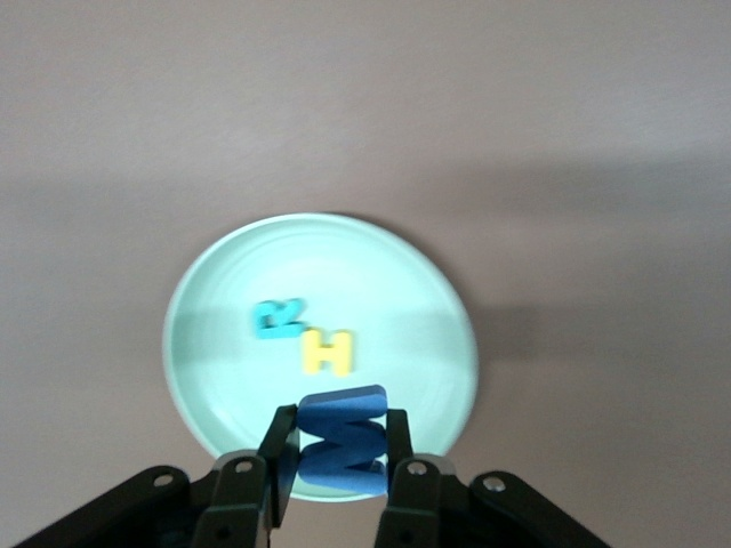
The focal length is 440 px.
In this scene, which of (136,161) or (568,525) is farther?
(136,161)

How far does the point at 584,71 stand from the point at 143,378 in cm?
35.7

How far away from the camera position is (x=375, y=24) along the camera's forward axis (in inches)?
9.97

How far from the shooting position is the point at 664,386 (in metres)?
0.29

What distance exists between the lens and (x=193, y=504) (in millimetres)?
111

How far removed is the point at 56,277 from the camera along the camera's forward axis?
0.32 meters

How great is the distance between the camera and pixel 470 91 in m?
0.26

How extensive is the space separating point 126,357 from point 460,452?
254mm

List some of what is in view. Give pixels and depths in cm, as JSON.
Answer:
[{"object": "pale mint green plate", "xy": [224, 285], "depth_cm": 29.2}, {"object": "teal letter", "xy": [279, 319], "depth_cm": 29.4}]

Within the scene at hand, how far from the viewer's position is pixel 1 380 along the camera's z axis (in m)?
0.34

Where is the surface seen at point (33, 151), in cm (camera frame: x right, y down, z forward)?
(-22.5, -8.6, 29.5)

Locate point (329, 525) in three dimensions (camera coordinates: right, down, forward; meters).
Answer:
(-0.031, 0.193, 0.344)

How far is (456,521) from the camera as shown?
0.349ft

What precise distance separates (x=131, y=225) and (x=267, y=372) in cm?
13.7

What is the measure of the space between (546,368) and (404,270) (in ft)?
0.38

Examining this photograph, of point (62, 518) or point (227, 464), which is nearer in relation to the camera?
point (62, 518)

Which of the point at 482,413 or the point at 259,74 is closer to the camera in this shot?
the point at 259,74

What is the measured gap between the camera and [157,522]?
0.10m
